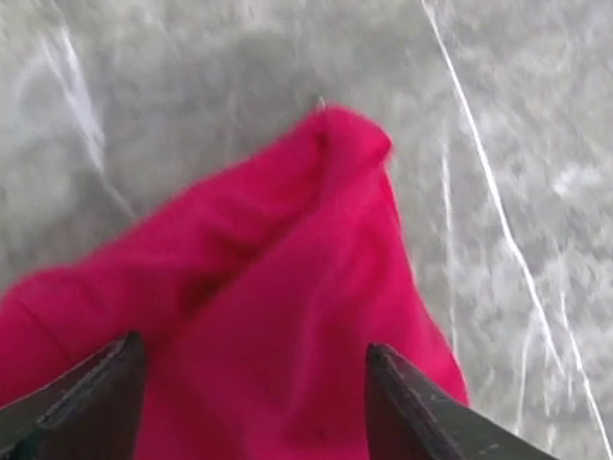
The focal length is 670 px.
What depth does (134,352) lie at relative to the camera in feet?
0.452

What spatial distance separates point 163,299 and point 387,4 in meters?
0.101

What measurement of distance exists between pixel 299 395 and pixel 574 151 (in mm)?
120

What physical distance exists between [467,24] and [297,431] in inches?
4.88

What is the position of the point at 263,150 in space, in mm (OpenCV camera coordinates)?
(-11, -20, 168)

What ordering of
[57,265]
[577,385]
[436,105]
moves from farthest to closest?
1. [577,385]
2. [436,105]
3. [57,265]

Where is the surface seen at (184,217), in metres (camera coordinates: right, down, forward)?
(-0.028, -0.003, 0.153)

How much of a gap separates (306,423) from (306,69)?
9.0 cm

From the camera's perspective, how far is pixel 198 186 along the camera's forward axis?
0.158 m

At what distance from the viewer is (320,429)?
0.164m

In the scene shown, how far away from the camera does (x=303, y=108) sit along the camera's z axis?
0.581 feet

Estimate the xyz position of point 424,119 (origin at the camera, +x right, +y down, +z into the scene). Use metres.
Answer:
(0.033, -0.031, 0.193)

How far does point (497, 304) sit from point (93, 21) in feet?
0.446

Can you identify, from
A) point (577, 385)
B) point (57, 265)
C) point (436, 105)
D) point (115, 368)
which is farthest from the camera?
point (577, 385)

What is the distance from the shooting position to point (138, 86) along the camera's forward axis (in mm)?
159

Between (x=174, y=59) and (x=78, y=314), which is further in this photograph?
(x=174, y=59)

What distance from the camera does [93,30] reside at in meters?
0.155

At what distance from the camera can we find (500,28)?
0.668 feet

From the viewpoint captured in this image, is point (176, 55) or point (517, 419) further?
point (517, 419)

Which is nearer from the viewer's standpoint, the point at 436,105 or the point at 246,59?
the point at 246,59

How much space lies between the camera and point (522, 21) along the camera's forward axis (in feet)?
0.680

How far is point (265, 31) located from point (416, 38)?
0.148 ft

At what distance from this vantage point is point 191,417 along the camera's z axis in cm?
15.4
